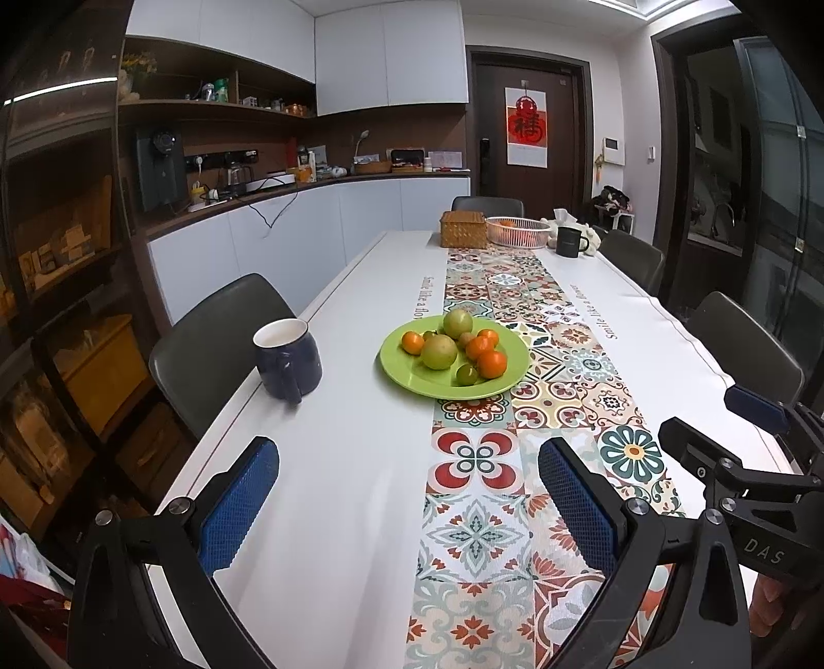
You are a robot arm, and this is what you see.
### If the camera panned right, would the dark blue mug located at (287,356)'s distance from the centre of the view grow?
Yes

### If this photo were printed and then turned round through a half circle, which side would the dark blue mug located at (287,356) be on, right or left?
Right

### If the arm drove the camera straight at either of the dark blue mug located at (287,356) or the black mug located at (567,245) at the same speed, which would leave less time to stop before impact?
The dark blue mug

